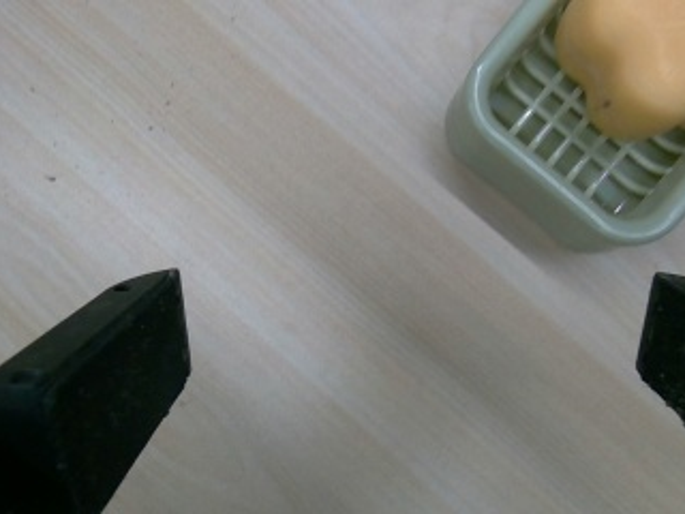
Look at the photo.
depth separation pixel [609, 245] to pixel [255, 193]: 4.0 centimetres
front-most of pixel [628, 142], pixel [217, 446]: pixel [628, 142]
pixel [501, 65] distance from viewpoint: 15.1 centimetres
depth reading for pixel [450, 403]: 18.5 centimetres
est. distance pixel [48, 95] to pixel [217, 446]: 16.3 centimetres
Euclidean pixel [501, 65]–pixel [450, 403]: 12.8 centimetres
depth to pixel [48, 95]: 20.3 centimetres
